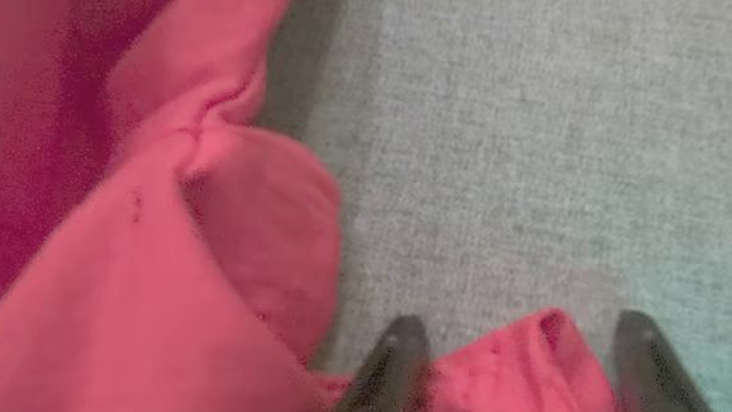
Point 684,218 and point 379,89: which of them is farther from the lens? Answer: Point 379,89, by depth.
how far point 528,199 from point 502,280
Report lengths in millimeters. Answer: It comes to 18 millimeters.
Point 400,208 is how far from point 379,89 in millimeters? Answer: roughly 28 millimeters
Please tell me the depth of point 502,280 as seen from the camera. Report lengths in millimeters. Answer: Roughly 105 millimeters from the viewpoint.
How far into the scene is point 400,208, counting from the camera in millimeters? Answer: It's roughly 117 millimeters from the lens.
